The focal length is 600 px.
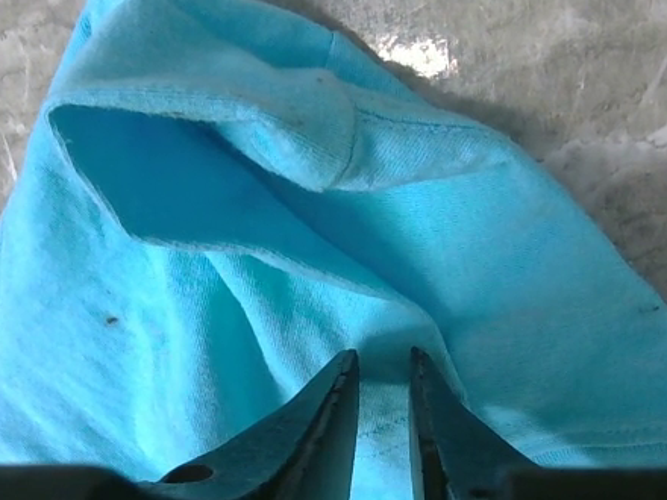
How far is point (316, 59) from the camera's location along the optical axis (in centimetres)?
12.8

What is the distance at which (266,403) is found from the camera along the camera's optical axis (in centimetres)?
16.4

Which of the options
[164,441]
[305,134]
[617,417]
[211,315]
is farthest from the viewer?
[164,441]

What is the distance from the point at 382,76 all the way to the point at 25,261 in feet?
0.37

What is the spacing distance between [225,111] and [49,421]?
142mm

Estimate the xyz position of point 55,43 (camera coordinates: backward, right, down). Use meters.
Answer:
(-0.162, -0.070, -0.052)

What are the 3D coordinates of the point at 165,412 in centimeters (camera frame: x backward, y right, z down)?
(-17.4, -4.8, 4.7)

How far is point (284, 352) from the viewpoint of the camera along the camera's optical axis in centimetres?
15.4

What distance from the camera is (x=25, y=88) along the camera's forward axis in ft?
0.56

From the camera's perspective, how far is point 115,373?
185mm

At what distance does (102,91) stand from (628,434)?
0.410 feet

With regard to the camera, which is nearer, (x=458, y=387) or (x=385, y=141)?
(x=385, y=141)

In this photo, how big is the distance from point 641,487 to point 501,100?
0.10 m

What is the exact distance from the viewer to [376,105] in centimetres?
11.3

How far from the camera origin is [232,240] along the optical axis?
5.02 inches

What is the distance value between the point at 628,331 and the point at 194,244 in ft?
0.30

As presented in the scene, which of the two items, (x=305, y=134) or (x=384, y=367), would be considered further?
(x=384, y=367)

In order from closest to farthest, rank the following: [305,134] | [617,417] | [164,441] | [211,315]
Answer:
1. [305,134]
2. [617,417]
3. [211,315]
4. [164,441]

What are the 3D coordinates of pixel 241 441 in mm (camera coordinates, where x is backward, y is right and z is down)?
(-89, -14, 29)

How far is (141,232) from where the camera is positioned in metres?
0.12

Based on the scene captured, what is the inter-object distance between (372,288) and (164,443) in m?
0.09

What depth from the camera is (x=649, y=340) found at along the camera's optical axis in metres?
0.12

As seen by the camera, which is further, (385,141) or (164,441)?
(164,441)
